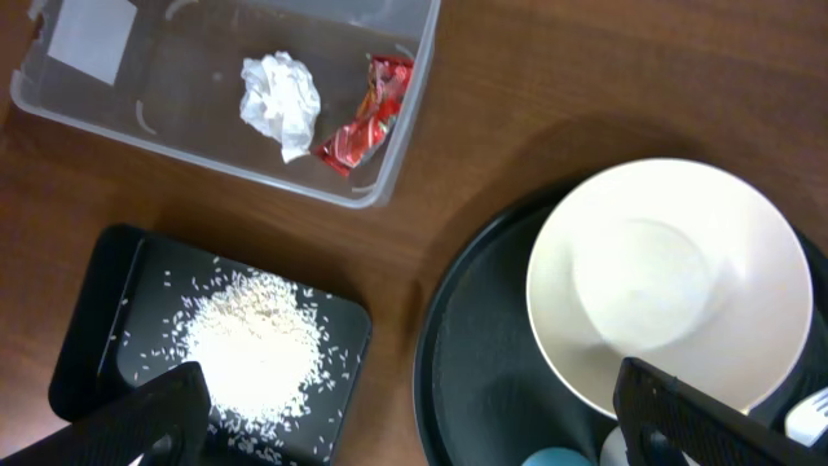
(1) Specify the displacement of the fingertips to the shallow black tray @ x=498, y=409, resolved along the gripper's left-right, up-down and forward-back axes.
Solution: 7.4 cm right, 22.9 cm down, 19.4 cm forward
(2) what's the forward distance to the crinkled red foil wrapper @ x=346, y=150 from the fingertips along the gripper's axis
Solution: 29.4 cm
(3) Is the pointing axis of your fingers within 3.9 cm of the crinkled red foil wrapper? (yes/no)
Solution: no
